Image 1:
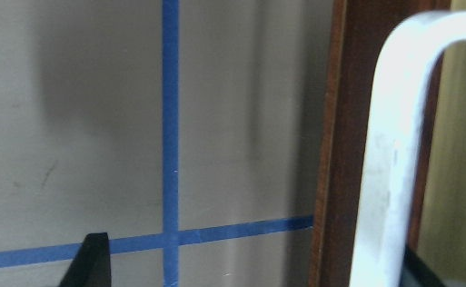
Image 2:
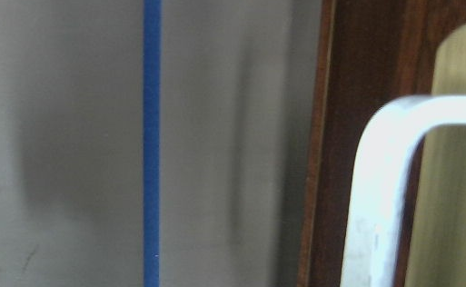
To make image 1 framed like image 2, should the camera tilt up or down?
up
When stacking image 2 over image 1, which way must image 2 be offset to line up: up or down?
up
